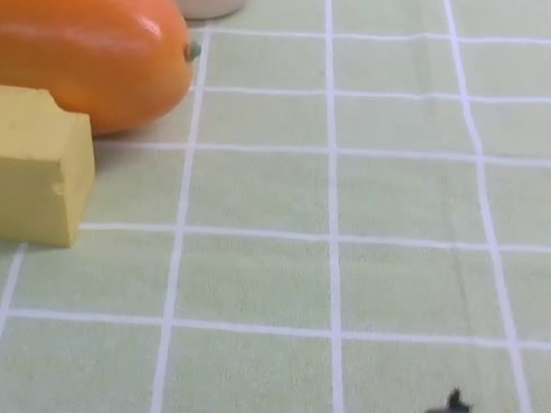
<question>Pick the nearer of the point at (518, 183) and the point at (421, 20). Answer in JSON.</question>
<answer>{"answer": "point at (518, 183)"}</answer>
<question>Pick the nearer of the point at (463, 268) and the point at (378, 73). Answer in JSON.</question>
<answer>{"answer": "point at (463, 268)"}</answer>
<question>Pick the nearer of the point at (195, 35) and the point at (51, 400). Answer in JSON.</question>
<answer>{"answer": "point at (51, 400)"}</answer>
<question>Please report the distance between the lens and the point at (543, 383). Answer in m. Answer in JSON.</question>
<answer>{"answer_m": 0.284}</answer>
